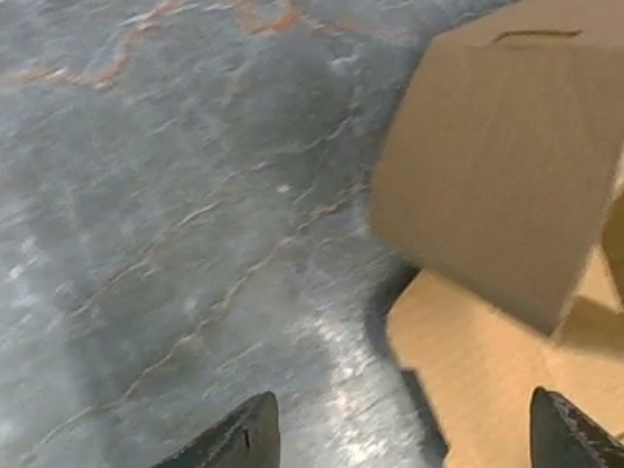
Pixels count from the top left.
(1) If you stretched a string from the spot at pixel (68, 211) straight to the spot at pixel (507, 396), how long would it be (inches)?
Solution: 5.1 inches
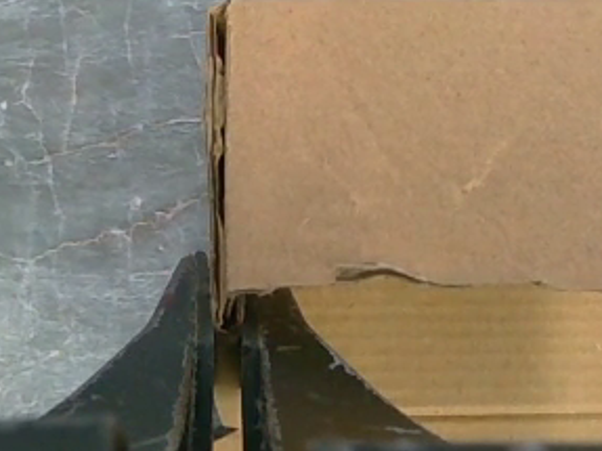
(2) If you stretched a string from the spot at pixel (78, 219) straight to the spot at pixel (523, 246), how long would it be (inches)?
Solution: 4.9 inches
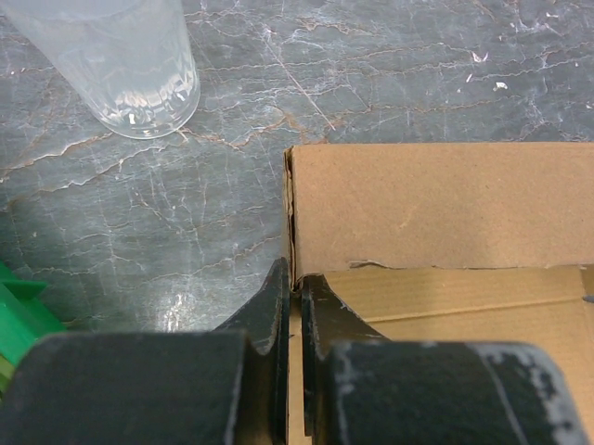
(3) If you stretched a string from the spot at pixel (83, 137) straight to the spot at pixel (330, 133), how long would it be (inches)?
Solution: 5.7 inches
